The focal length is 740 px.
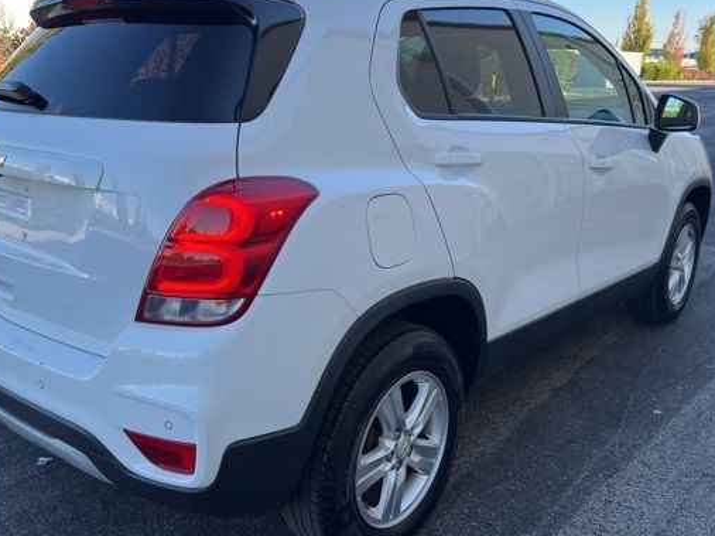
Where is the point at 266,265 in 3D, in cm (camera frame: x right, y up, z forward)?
(-24, 1, 189)

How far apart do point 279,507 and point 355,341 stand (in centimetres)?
53

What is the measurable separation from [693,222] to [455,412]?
9.39ft

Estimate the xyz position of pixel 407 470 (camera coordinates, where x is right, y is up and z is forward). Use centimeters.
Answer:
(17, -71, 261)

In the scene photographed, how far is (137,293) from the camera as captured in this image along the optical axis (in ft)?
6.33

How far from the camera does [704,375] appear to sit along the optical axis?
4.03 meters

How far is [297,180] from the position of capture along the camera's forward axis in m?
1.98

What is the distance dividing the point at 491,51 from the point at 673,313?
259 cm

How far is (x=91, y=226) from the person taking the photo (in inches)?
78.1

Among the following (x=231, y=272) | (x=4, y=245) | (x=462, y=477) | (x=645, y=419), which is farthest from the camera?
(x=645, y=419)

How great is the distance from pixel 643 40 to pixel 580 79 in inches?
2250

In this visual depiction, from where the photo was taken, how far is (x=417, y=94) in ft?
7.99

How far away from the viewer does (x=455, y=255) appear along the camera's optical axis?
8.13 feet

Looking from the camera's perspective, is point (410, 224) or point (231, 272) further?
point (410, 224)

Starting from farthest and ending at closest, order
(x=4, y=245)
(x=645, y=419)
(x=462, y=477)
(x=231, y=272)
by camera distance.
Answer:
(x=645, y=419)
(x=462, y=477)
(x=4, y=245)
(x=231, y=272)

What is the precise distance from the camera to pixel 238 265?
1.86 metres

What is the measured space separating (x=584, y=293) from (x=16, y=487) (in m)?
2.56

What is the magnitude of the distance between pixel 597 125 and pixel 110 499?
2625mm

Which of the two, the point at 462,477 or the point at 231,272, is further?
the point at 462,477

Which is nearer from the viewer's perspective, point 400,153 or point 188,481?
point 188,481

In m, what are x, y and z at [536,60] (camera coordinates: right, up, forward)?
(0.75, 0.88, 3.12)

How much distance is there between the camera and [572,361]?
419 centimetres

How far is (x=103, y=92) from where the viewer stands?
7.13 ft
